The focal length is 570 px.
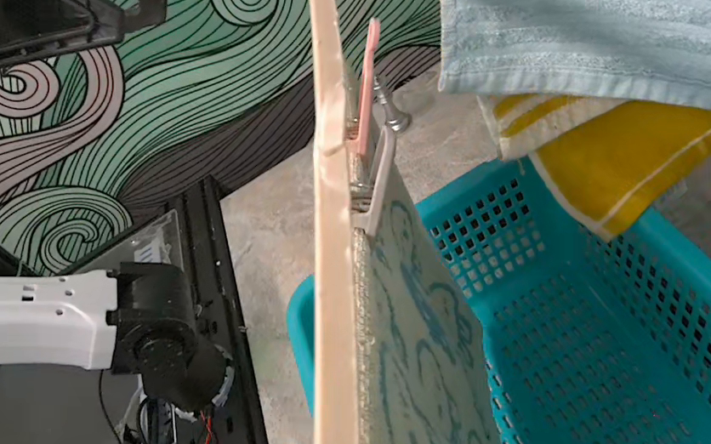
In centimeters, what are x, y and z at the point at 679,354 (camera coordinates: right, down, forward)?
(22.1, 8.2, 41.4)

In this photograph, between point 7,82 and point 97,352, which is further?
point 7,82

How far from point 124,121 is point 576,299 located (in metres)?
0.549

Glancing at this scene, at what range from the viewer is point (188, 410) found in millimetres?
552

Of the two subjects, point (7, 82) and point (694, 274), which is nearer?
point (694, 274)

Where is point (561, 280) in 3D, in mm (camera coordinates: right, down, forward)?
(176, 44, 509)

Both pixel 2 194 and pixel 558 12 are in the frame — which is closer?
pixel 558 12

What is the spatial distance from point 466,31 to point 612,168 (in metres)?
0.167

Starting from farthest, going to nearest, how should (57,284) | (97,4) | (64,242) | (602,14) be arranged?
(64,242), (57,284), (602,14), (97,4)

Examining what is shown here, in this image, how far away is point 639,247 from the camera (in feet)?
1.334

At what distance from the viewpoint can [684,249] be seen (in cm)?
37.0

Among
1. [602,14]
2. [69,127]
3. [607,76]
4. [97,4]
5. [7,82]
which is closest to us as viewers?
[97,4]

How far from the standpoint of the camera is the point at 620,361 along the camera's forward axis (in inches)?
17.82

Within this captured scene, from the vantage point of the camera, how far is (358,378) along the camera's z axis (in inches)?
3.79

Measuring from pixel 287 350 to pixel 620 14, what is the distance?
1.373 feet

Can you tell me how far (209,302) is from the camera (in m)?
0.652

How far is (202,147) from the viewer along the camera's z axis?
764 mm

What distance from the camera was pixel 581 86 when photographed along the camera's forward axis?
308mm

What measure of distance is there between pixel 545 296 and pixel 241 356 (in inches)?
11.75

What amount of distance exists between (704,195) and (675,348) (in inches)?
6.15

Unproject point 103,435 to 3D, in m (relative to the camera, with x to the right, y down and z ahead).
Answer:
(-0.267, 0.206, 0.608)

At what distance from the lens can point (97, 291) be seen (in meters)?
0.463

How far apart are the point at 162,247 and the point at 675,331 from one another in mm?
575
